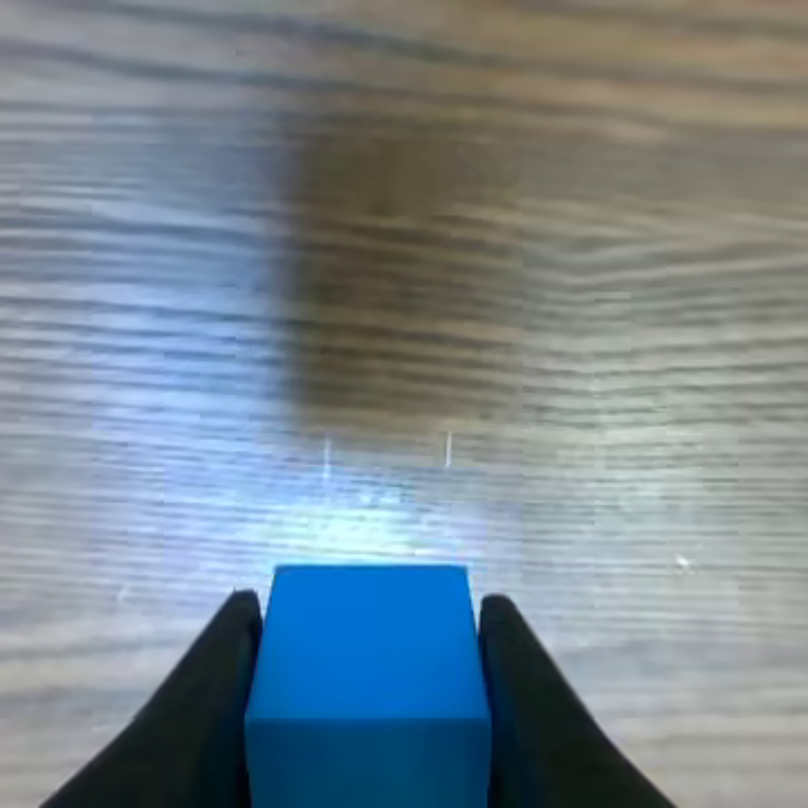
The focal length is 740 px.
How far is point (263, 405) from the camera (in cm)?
15.7
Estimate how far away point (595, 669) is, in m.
0.175
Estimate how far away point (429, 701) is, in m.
0.074
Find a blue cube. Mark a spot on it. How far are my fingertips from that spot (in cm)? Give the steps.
Where the fingertips would meet: at (378, 638), depth ≈ 9.9 cm
Blue cube: at (366, 717), depth ≈ 7.3 cm
Forward = object depth - fingertip depth = 7.3 - 9.9 = -2.6 cm
Right of the fingertips ≈ -0.1 cm
Down from the fingertips ≈ 0.0 cm
Straight-line distance = √(forward² + right² + down²) = √((-2.6)² + (-0.1)² + 0.0²) = 2.6 cm
